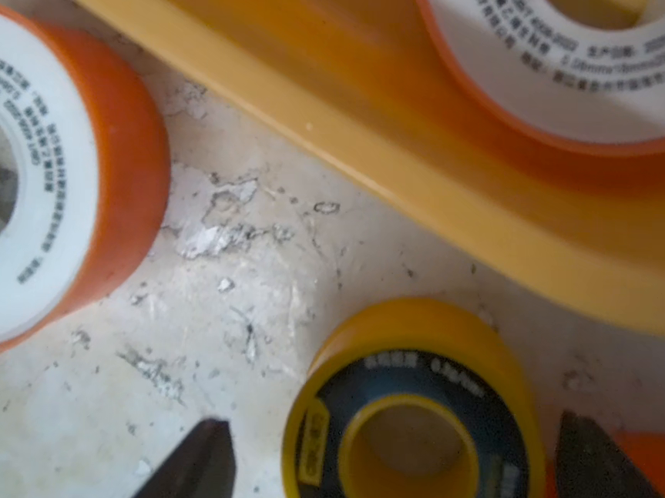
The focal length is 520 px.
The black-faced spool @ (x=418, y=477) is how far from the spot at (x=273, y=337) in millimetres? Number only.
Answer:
44
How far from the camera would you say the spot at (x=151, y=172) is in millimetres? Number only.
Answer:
120
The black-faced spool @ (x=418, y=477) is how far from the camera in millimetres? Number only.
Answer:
126
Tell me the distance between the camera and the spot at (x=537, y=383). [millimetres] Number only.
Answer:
121
